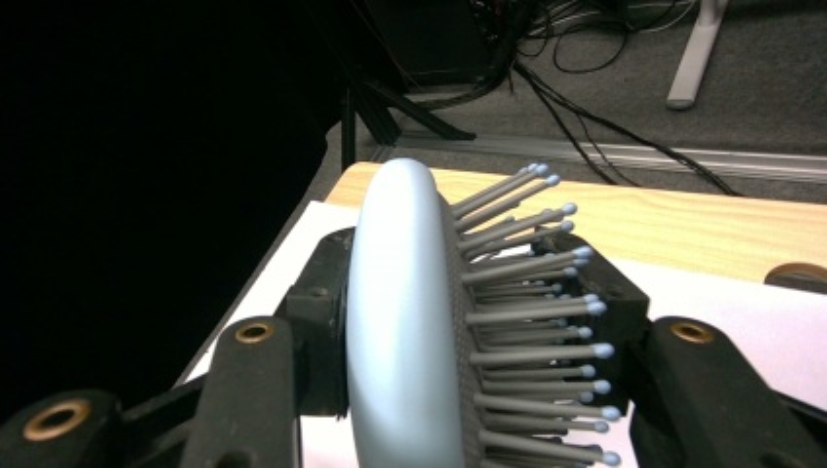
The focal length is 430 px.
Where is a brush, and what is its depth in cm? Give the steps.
Location: (474, 381)
Opposite edges: (348, 313), (603, 313)
Span in the image = 603 - 348 = 255 px
Physical span ≈ 4.5 cm
Distance = focal length · physical span / span in the image = 430 · 4.5 / 255 = 7.6 cm
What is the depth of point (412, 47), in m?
1.55
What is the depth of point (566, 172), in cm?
126.6
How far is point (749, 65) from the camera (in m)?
1.22
